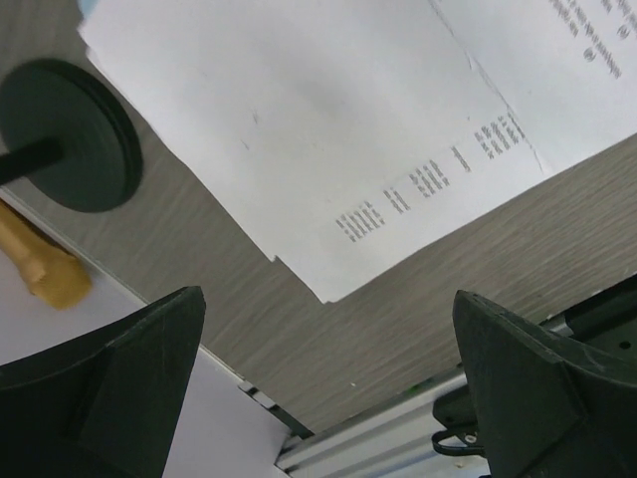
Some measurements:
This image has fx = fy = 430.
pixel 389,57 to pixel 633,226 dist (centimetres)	16
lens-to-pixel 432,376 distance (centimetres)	33
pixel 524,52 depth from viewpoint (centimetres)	18
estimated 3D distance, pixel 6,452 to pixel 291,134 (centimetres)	19
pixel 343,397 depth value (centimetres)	38
